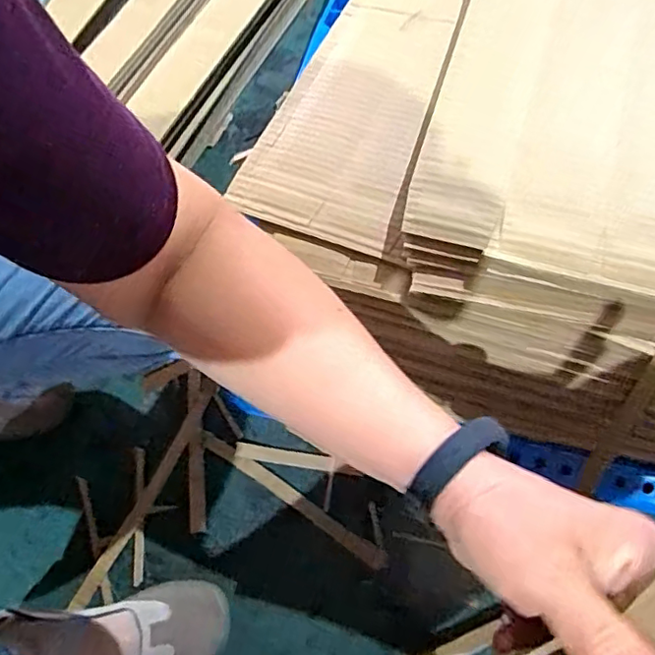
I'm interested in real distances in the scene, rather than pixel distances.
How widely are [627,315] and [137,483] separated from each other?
1.766 feet

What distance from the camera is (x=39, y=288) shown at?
1.391 feet

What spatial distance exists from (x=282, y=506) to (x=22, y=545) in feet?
0.983

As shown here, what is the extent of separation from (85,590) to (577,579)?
57.1cm

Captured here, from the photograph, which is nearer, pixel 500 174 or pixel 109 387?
pixel 500 174

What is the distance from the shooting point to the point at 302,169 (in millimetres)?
509

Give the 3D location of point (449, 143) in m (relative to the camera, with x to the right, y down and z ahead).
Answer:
(0.102, -0.154, 0.472)

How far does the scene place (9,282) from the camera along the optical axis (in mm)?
417

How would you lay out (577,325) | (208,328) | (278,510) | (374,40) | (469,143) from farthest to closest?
(278,510) → (374,40) → (469,143) → (577,325) → (208,328)

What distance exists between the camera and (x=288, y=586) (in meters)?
0.600

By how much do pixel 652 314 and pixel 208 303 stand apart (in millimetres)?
317

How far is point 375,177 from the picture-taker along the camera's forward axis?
0.494 metres

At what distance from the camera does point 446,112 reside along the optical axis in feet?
1.607

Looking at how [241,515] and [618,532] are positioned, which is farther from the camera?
[241,515]

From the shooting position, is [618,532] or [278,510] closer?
[618,532]

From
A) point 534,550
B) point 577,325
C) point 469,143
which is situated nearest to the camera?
point 534,550

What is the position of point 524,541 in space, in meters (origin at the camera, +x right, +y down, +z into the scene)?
(0.075, 0.082, 0.216)

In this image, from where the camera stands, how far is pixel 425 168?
45.8 cm

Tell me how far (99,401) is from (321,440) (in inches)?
19.22

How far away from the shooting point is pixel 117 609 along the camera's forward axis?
54.9 cm

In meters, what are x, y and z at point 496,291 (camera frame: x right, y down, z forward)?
(0.128, -0.027, 0.428)

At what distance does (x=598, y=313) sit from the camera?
1.360ft

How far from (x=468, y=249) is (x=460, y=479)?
0.759 ft
